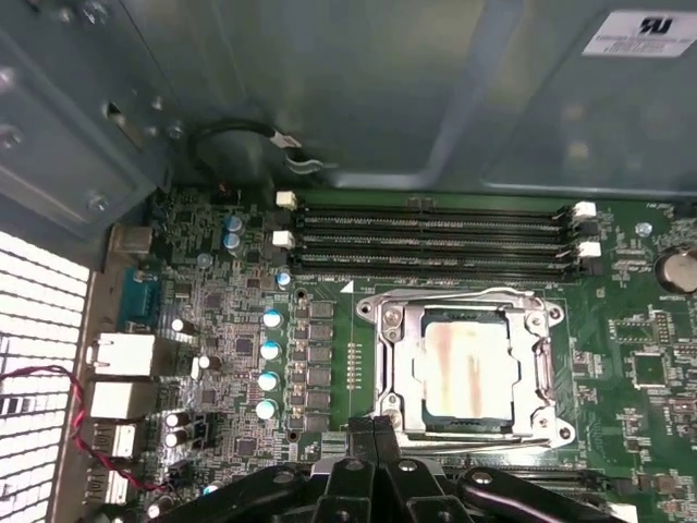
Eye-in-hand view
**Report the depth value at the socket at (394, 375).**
About 20.1 cm from the camera.

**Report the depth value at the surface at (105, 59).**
About 12.9 cm from the camera.

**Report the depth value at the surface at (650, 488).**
About 19.5 cm from the camera.

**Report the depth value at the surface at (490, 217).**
About 22.4 cm from the camera.

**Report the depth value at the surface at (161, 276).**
About 21.5 cm from the camera.

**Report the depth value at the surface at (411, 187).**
About 23.0 cm from the camera.

